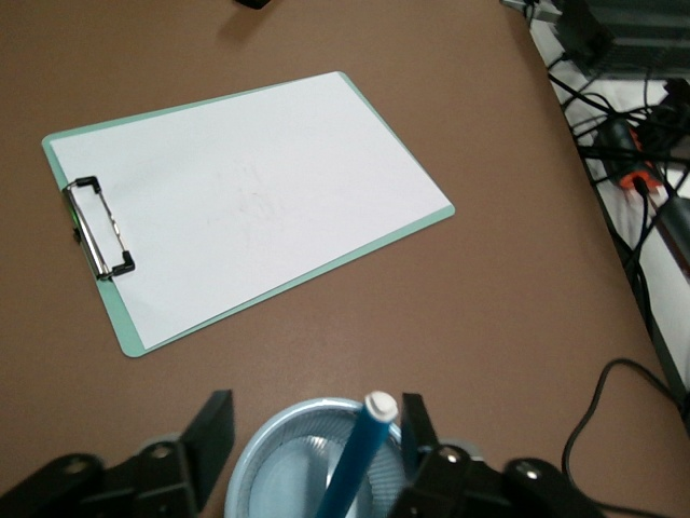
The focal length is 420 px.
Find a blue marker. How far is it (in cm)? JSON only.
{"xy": [380, 410], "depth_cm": 15.6}
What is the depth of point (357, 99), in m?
0.46
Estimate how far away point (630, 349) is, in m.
0.37
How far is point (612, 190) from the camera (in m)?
0.49
